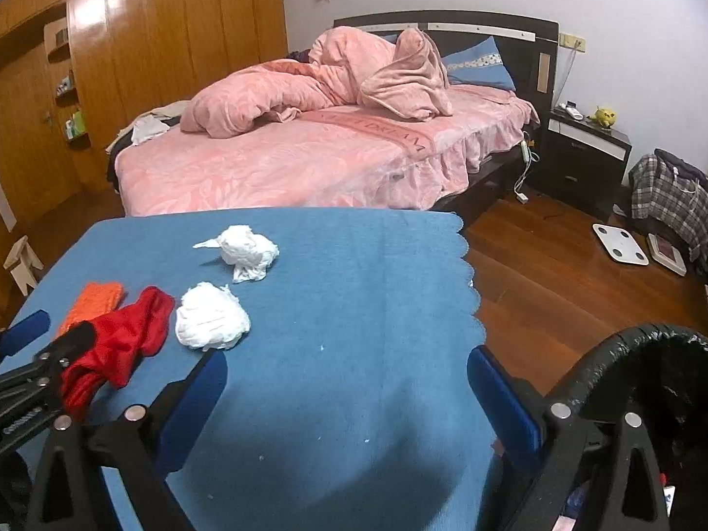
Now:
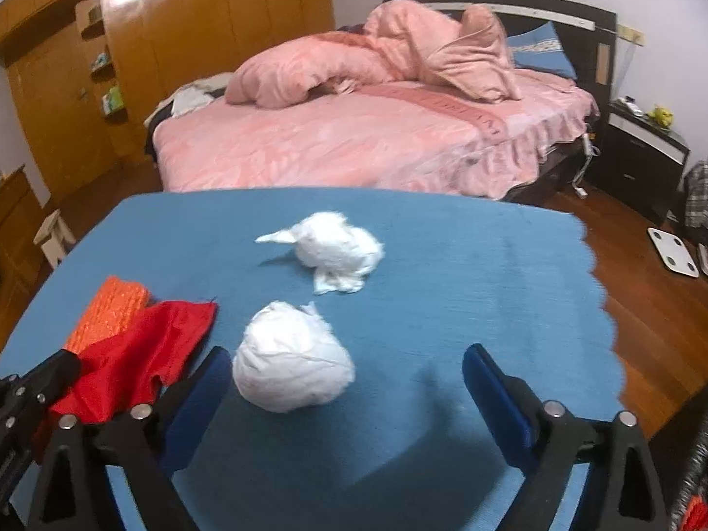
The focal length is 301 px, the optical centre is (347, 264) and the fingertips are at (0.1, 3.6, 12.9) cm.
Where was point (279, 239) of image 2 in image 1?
[208, 245]
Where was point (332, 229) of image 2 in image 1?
[240, 235]
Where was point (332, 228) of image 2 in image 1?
[240, 234]
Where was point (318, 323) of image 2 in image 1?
[229, 296]
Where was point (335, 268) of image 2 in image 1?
[245, 263]
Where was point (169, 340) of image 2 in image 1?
[147, 320]
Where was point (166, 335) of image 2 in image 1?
[146, 316]
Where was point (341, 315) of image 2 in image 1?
[251, 295]
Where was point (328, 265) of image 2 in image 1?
[240, 261]
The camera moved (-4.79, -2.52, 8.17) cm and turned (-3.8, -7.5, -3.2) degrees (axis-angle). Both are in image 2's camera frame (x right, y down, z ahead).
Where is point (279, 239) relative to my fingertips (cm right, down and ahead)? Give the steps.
Match in image 1: (208, 245)
Lens distortion: too large to triangulate
Estimated depth ≈ 18.7 cm
Right of the camera = (x − centre x) × depth / focal length = (279 − 347) × 18.7 / 301 = -4.2 cm
Down from the camera = (y − centre y) × depth / focal length = (239 − 264) × 18.7 / 301 = -1.6 cm
From the fingertips = (right, down, depth) − fingertips = (-4.2, -1.6, 18.7) − (0.1, 3.6, 12.9) = (-4.3, -5.2, 5.8) cm
If I closed now, would that point be between the fingertips? no
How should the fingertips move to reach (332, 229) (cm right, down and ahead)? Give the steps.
Match in image 1: (240, 235)
Lens distortion: too large to triangulate
Estimated depth ≈ 16.7 cm
Right of the camera = (x − centre x) × depth / focal length = (332 − 347) × 16.7 / 301 = -0.8 cm
Down from the camera = (y − centre y) × depth / focal length = (229 − 264) × 16.7 / 301 = -1.9 cm
From the fingertips = (right, down, depth) − fingertips = (-0.8, -1.9, 16.7) − (0.1, 3.6, 12.9) = (-0.9, -5.5, 3.8) cm
If I closed now, would that point be between the fingertips? no
